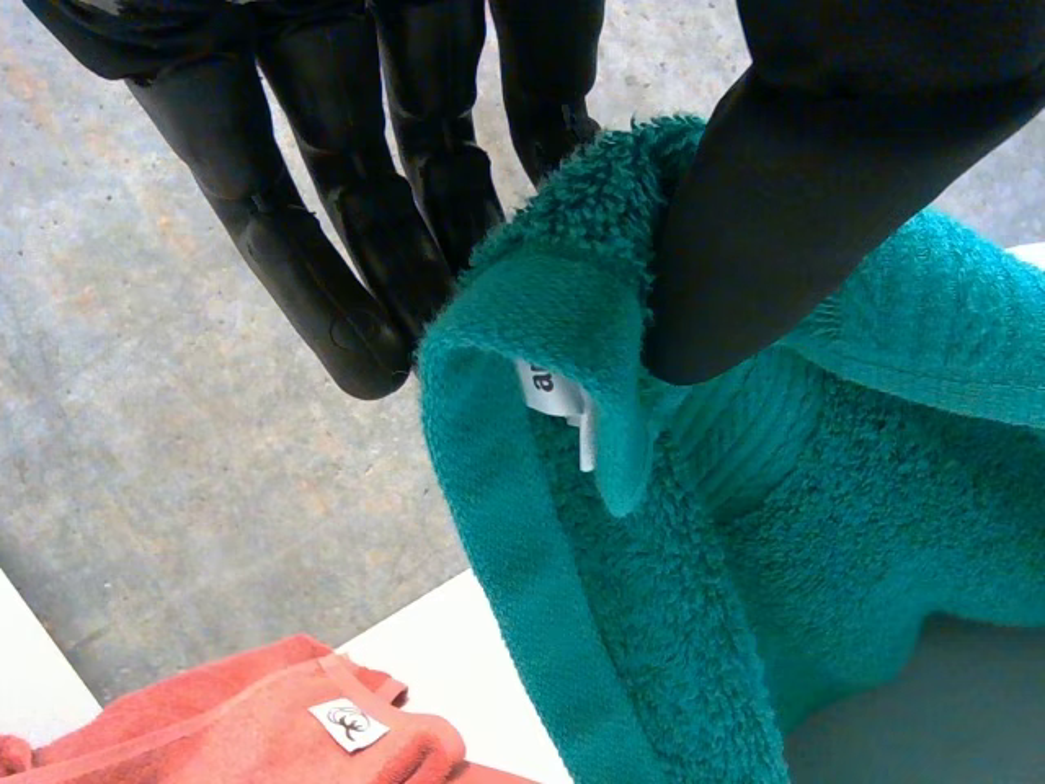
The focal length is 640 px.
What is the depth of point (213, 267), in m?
0.602
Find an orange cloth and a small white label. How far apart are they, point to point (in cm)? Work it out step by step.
Orange cloth: pixel (231, 719), depth ≈ 41.8 cm
Small white label: pixel (343, 719), depth ≈ 43.1 cm
Difference in the image plane ≈ 7.1 cm
Depth difference = 43.1 - 41.8 = 1.3 cm
Straight-line distance = √(difference in the image plane² + depth difference²) = √(7.1² + 1.3²) = 7.2 cm
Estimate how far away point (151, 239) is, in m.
0.584
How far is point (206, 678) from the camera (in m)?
0.471
